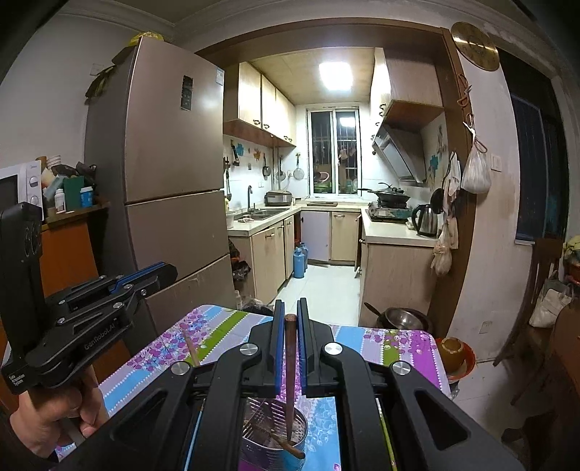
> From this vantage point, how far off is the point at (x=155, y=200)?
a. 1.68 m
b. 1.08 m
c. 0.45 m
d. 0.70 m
d
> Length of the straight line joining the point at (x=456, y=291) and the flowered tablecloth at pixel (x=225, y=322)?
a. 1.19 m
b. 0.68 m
a
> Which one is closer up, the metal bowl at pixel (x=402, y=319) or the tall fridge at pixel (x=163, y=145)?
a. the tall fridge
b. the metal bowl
a
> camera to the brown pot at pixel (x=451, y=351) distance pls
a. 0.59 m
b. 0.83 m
b
